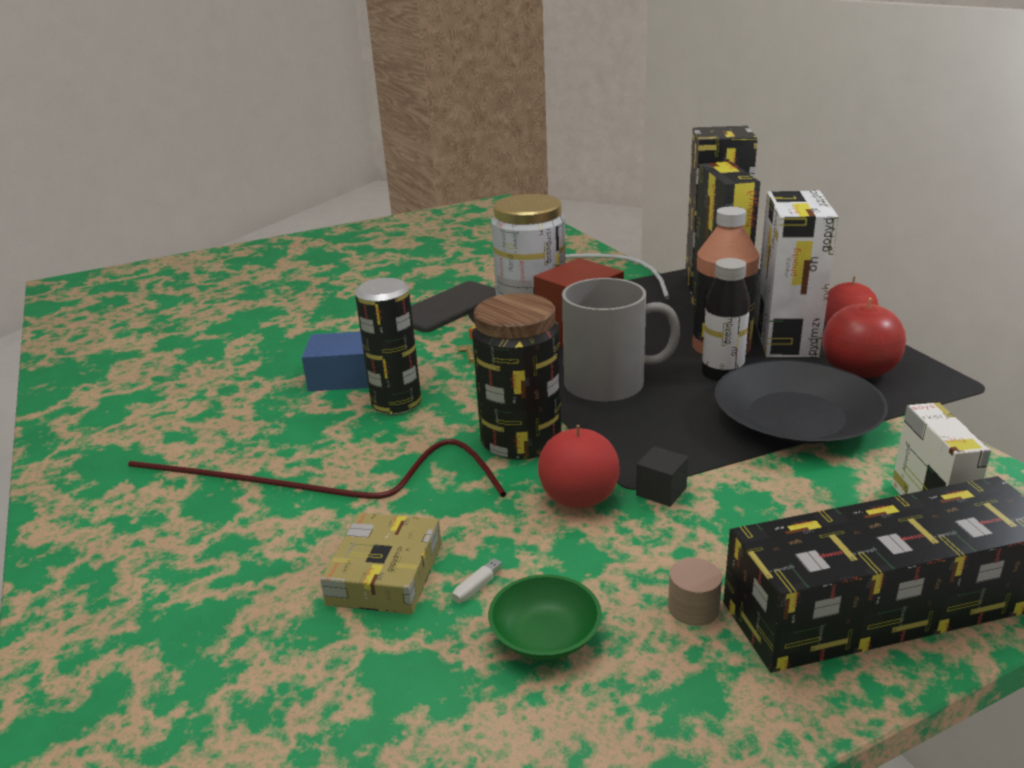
Find the difference in distance from the camera, the spot at pixel x=719, y=358 versus the cylinder seen at x=694, y=591. Use centimetres. Tell me briefly.
Answer: I'd say 31.0 cm.
Which is at a greater distance from the camera, the spot at pixel x=973, y=421 or the box seen at x=382, y=563? Tell me briefly.
Answer: The spot at pixel x=973, y=421 is further away.
From this vantage point, how far off is the spot at pixel x=827, y=555, in centimetres? Tell me briefly.
Answer: It's 55.2 cm away.
How far does the camera sit from the spot at pixel x=169, y=163, in centimetres? Tell me briefly.
Answer: About 373.1 cm from the camera.
Given the spot at pixel x=781, y=71 and the spot at pixel x=945, y=222, return the one farther from the camera. Tell me briefly.
Answer: The spot at pixel x=781, y=71, it's more distant.
